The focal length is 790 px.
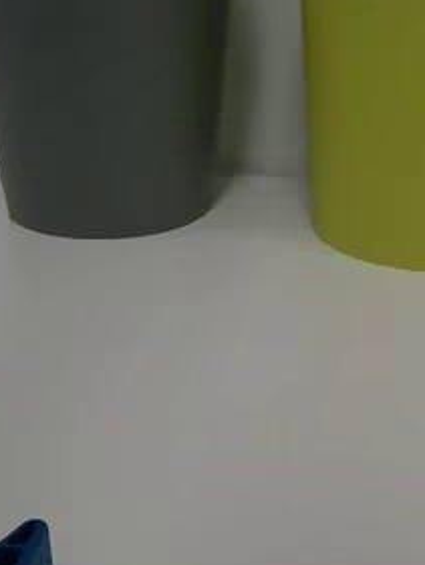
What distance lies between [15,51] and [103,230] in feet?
0.428

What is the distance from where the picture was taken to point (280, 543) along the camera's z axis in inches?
11.42

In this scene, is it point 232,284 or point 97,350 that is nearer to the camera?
point 97,350

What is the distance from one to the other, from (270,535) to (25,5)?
35.7cm

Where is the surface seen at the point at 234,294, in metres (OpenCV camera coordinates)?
(0.014, 0.008, 0.483)

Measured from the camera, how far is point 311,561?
28.1cm

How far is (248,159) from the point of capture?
703 millimetres

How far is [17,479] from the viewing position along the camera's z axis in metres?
0.326

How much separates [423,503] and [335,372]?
4.02 inches

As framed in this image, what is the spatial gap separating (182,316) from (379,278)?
0.134m

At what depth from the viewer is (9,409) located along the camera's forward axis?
37.4cm

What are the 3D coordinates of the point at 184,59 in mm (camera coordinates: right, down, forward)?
(-18, -146, 525)

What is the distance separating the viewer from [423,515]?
302mm

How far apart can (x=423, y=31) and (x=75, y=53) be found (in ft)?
0.694

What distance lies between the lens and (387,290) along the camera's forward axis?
0.488 m

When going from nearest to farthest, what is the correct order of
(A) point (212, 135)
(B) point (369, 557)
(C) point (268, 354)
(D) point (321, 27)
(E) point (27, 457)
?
(B) point (369, 557) < (E) point (27, 457) < (C) point (268, 354) < (D) point (321, 27) < (A) point (212, 135)

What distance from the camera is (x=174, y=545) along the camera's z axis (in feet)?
0.952

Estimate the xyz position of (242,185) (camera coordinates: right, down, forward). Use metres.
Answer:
(0.026, -0.082, 0.677)

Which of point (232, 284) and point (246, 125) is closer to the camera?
point (232, 284)

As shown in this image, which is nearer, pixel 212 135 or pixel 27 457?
pixel 27 457

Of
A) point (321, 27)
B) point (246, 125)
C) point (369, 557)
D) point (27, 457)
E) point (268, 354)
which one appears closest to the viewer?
point (369, 557)

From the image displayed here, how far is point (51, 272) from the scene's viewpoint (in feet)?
1.691

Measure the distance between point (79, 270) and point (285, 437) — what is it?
21.7 cm
